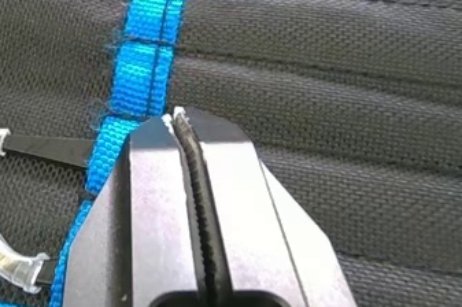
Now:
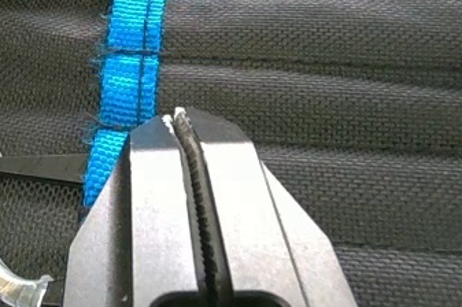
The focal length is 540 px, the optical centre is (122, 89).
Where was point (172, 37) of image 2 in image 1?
[188, 30]
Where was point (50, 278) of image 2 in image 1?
[45, 257]
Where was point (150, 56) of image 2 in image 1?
[165, 47]
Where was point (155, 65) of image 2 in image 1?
[169, 56]
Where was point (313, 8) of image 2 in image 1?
[335, 13]
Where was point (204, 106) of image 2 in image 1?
[215, 103]
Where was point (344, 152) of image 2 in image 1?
[350, 161]
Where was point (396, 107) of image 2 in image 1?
[407, 121]
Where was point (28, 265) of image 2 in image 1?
[25, 241]
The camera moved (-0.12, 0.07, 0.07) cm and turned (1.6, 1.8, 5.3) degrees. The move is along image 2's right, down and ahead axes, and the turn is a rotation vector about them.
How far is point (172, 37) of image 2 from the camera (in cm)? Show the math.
In image 1: (188, 30)
Lens distortion: small
With the camera's turn undone = (188, 30) rotated by (-1.6, -1.8, -5.3) degrees = (166, 40)
Disparity in x = 166 - 172 = -6 px, too small to triangulate
Depth: about 13.5 cm
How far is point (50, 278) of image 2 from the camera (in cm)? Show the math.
In image 1: (45, 257)
Lens distortion: small
With the camera's turn undone = (45, 257) rotated by (-1.6, -1.8, -5.3) degrees = (44, 282)
Disparity in x = 44 - 50 = -6 px, too small to triangulate
Depth: about 10.5 cm
